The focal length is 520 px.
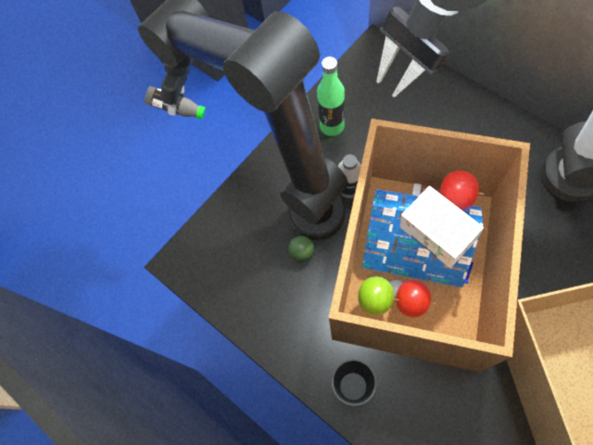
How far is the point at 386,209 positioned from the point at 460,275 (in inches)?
8.28

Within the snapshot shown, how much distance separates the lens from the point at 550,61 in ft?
3.527

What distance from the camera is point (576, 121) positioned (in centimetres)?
115.4

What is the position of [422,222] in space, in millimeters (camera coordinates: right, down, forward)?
(230, -1, 930)

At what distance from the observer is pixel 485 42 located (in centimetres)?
115.5

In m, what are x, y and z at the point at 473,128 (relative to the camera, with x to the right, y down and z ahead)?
(0.424, -0.226, 1.226)

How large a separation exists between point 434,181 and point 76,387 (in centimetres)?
81.6

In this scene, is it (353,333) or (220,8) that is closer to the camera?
(353,333)

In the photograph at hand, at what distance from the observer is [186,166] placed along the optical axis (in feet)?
7.622

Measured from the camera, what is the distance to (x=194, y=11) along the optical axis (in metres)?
0.969

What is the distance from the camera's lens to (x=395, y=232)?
3.317 ft

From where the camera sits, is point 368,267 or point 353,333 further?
point 368,267

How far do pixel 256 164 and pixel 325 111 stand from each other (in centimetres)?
21.1

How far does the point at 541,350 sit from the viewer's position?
1.019m

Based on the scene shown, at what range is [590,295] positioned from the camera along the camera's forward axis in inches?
39.34

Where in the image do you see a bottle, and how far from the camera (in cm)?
(351, 173), 109.3 cm

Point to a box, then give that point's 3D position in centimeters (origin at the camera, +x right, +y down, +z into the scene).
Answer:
(440, 226), at (26.0, 0.8, 92.2)

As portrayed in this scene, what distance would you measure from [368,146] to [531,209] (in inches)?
17.03
